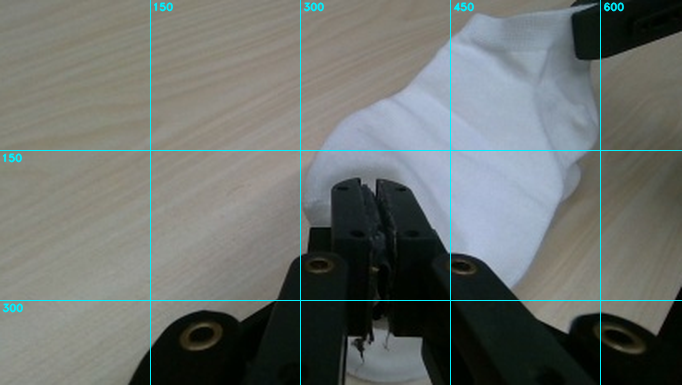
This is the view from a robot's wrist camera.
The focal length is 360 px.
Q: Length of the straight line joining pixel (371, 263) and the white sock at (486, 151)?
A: Approximately 86 mm.
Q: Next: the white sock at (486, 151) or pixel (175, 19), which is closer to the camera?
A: The white sock at (486, 151) is in front.
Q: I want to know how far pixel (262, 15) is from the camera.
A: I'd say 256 mm.
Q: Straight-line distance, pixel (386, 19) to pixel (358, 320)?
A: Roughly 263 mm in a straight line.
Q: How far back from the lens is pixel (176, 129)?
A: Its depth is about 188 mm.
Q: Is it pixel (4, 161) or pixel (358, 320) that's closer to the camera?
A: Closer: pixel (358, 320)
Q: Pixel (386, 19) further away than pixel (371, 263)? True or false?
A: true
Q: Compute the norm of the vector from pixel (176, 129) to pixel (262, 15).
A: Estimated: 119 mm.
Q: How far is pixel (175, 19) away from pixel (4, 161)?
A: Somewhere around 134 mm.
